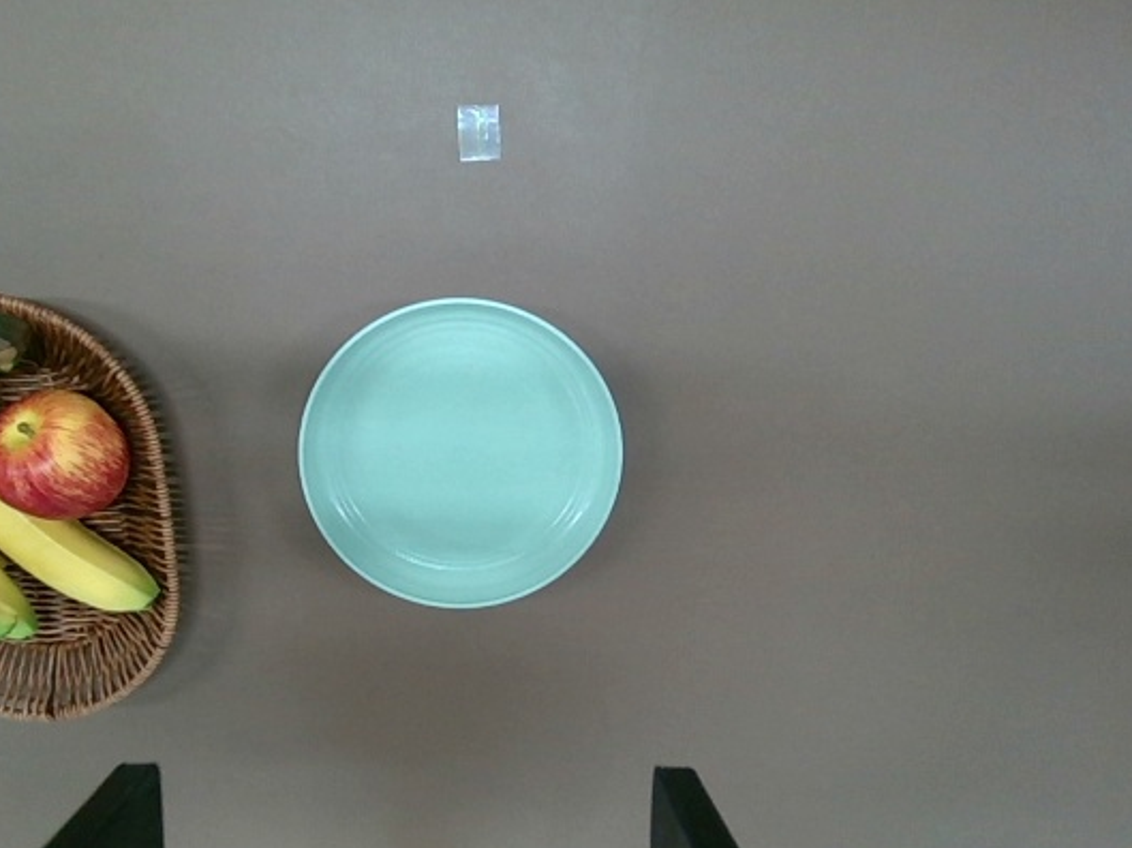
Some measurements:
Suppose a gap were cut just big enough for the red apple to drop through. Could the mint-green plate at pixel x=463, y=433 be dropped through it? no
Cropping away the half of the image without the red apple, which half would be kept, right or left? left
Is this statement false or true: the red apple is smaller than the mint-green plate at pixel x=463, y=433 in real life? true
